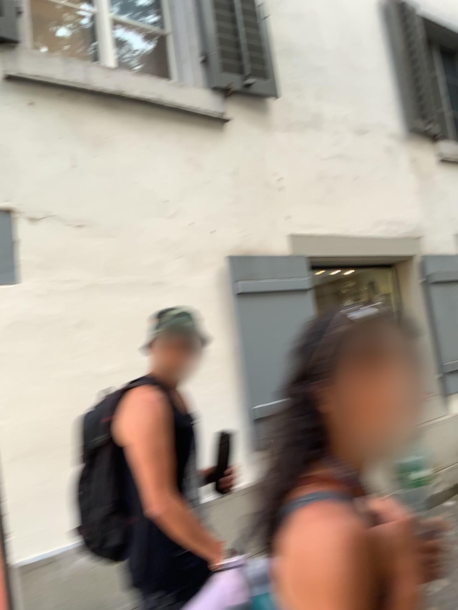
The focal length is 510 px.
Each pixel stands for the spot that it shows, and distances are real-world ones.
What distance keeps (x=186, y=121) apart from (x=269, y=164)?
27.0 inches

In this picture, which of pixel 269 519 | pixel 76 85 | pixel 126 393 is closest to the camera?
pixel 269 519

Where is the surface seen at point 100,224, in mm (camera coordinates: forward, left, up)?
(2799, 711, 435)

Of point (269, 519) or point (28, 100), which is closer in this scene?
point (269, 519)

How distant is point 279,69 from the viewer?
12.5ft

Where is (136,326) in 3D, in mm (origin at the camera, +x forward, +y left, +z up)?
(2840, 523, -129)

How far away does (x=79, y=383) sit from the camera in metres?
2.59

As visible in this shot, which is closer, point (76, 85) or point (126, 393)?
point (126, 393)

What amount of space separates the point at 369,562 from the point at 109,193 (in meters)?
2.52

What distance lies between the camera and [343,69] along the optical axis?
4.27 metres

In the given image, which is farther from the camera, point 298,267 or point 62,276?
point 298,267

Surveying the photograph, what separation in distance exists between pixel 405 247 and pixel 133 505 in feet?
11.3

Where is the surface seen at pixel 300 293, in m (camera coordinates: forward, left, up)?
(3.49, -0.48, 0.07)

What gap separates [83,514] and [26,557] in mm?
890

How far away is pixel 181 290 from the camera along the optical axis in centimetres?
303

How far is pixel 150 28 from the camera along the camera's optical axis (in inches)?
135

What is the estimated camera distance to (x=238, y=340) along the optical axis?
3137mm

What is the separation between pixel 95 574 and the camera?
2.38m

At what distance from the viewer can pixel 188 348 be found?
1.80 metres

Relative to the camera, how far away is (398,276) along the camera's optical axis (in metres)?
4.59

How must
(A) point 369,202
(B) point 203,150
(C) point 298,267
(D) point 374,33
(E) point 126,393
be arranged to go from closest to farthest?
(E) point 126,393 < (B) point 203,150 < (C) point 298,267 < (A) point 369,202 < (D) point 374,33

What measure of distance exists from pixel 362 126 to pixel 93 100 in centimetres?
238

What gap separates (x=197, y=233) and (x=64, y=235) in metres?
0.82
